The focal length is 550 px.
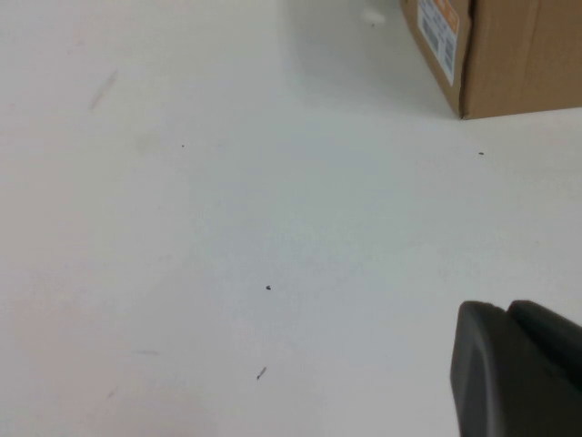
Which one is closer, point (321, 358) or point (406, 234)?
point (321, 358)

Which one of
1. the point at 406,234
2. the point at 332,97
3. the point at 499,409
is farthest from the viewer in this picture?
the point at 332,97

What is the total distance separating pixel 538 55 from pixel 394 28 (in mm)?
142

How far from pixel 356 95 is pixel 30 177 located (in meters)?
0.21

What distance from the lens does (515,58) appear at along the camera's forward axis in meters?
0.32

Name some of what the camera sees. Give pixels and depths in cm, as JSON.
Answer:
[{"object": "box", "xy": [510, 55], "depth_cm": 31.7}]

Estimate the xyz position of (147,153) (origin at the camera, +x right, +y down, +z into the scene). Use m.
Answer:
(-0.088, -0.049, 0.348)

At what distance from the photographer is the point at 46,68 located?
432 millimetres

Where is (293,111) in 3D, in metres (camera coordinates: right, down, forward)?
(0.004, -0.079, 0.367)

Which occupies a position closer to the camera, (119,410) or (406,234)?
(119,410)

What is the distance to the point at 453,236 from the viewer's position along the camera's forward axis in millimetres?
280

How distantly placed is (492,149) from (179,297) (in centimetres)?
19.7

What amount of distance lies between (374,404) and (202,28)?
35.1cm

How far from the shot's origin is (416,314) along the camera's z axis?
0.25 meters

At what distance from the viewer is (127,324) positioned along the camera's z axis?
257mm

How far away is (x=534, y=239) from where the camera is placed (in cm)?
27.5

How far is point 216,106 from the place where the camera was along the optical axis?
1.241 feet

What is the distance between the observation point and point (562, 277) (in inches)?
10.17
